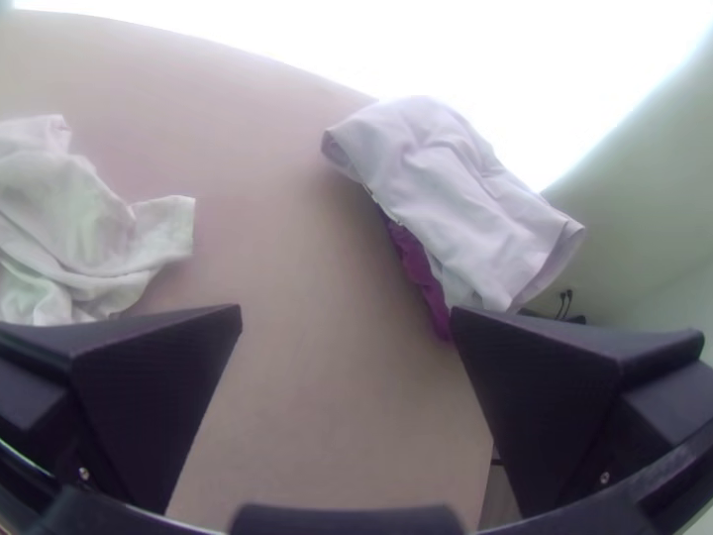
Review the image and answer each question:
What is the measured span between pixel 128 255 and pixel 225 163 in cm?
15.4

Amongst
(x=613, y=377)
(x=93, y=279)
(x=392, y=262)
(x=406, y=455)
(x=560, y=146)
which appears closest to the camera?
(x=613, y=377)

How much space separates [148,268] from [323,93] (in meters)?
0.361

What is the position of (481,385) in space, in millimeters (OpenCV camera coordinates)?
(35, 34, 88)

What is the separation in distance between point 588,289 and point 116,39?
66.79 inches

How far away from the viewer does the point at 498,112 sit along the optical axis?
670mm

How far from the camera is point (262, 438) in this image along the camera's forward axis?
265 millimetres

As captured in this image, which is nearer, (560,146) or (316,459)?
(316,459)

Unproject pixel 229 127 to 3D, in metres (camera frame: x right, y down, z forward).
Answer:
(-0.161, -0.174, 0.382)

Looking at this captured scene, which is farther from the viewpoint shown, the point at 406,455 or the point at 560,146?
the point at 560,146

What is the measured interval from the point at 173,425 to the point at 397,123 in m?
0.370

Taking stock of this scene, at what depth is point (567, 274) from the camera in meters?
1.153

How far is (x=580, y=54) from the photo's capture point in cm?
48.3

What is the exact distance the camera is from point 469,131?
0.393m

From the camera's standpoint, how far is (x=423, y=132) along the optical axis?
36.9 cm

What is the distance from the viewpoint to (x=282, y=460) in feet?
0.860

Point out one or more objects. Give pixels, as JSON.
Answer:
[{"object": "shirt", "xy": [50, 218]}]

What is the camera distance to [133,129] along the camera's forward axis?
330 mm
